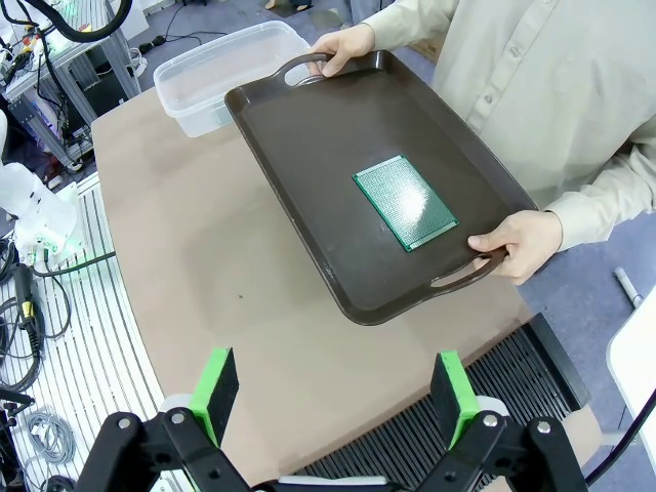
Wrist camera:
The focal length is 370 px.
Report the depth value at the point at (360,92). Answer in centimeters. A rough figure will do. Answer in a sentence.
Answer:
The camera is 58 centimetres from the point at (360,92).
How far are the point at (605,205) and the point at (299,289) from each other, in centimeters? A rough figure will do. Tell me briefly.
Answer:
Estimated: 48 centimetres.
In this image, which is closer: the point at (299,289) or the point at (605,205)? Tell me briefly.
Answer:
The point at (605,205), I think.
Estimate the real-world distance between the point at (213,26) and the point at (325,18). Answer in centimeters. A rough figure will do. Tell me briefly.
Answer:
About 82 centimetres, straight-line.
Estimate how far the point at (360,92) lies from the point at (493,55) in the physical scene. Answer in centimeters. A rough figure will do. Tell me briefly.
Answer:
approx 23 centimetres
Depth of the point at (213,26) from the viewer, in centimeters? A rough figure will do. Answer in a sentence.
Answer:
The depth is 225 centimetres.
